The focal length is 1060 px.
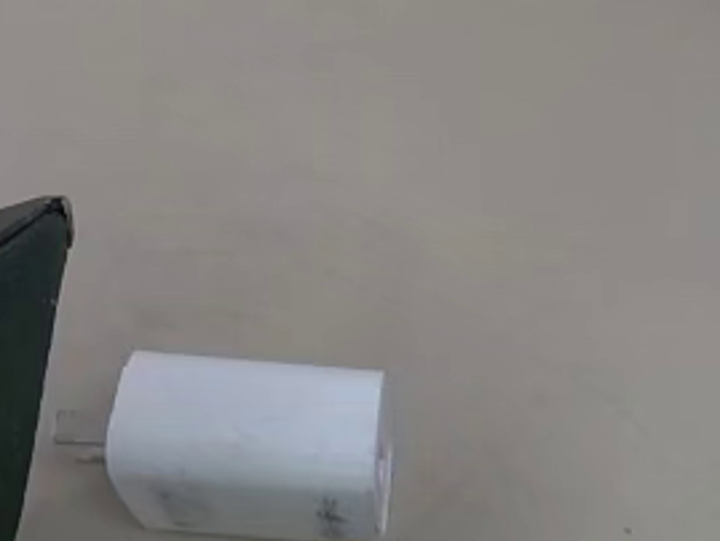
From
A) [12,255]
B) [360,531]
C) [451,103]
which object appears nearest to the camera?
[12,255]

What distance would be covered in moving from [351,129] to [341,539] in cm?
9.9

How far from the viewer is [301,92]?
0.849 feet

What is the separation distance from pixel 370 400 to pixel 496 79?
0.106 m

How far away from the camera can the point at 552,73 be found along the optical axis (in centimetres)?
25.6

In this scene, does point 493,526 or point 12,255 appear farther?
point 493,526

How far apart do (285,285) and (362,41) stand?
0.239ft

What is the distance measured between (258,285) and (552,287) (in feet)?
0.207

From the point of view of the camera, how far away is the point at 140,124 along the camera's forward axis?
0.841ft

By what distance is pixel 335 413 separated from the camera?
0.182 metres

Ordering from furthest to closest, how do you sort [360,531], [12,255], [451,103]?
[451,103]
[360,531]
[12,255]

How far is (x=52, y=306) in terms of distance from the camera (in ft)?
0.325

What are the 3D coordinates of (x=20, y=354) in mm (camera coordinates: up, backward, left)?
(-7, -89, 29)

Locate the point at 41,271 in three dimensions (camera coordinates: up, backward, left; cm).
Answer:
(0.0, -9.5, 2.9)

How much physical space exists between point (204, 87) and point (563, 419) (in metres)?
0.119

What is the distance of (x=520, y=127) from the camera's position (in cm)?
24.9

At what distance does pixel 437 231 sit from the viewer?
236 millimetres

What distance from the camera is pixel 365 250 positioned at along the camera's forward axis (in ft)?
0.772

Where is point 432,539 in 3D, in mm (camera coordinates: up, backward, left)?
(-50, -203, -13)

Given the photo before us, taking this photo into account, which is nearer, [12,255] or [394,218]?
[12,255]

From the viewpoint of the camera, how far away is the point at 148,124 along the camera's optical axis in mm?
256

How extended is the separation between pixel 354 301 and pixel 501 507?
5.3 cm
